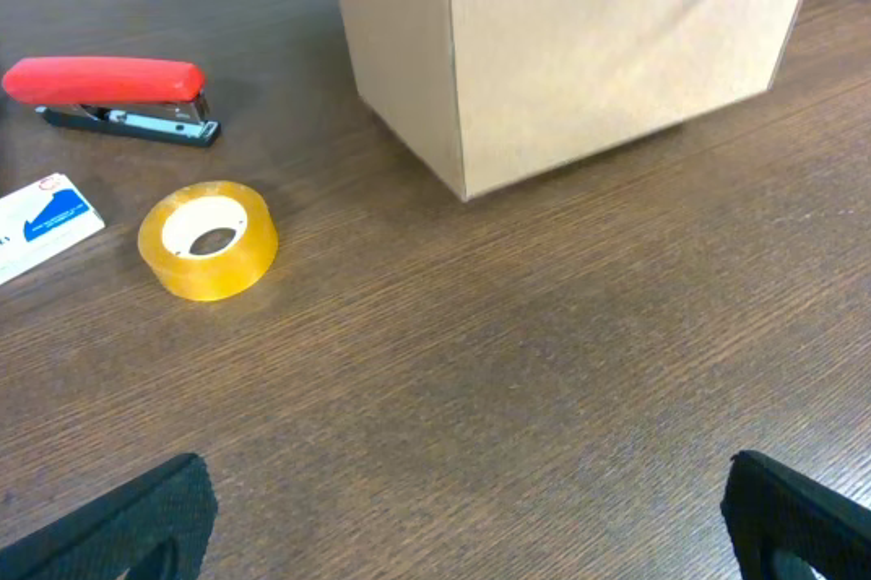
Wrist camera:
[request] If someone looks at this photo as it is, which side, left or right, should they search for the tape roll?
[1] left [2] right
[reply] [1] left
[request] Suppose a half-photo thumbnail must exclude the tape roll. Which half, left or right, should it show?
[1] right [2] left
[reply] [1] right
